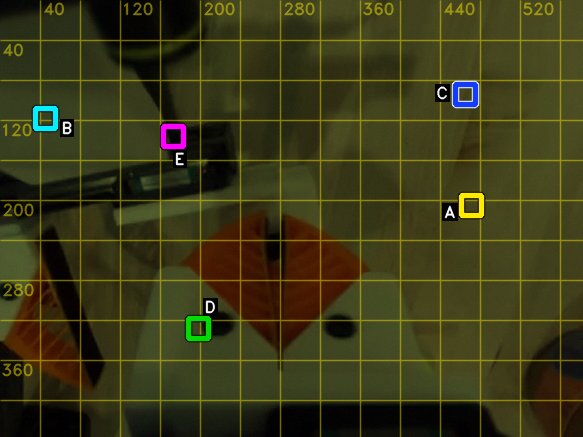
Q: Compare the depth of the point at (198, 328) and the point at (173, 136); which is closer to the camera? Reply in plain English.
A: The point at (198, 328) and the point at (173, 136) differ in depth, and the closer of them is the point at (198, 328).
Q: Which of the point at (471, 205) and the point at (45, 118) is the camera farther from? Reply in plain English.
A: In terms of distance to the camera, between the point at (471, 205) and the point at (45, 118) the larger belongs to the point at (471, 205).
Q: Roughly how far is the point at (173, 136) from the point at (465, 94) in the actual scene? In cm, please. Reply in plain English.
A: As the crow flies, the point at (173, 136) to the point at (465, 94) is 26 cm.
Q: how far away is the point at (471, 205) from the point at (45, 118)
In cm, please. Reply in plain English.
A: The point at (471, 205) lies at a distance from the point at (45, 118) of about 35 cm.
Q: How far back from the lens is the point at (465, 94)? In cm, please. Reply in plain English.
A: In this image, the depth of the point at (465, 94) is roughly 36 cm.
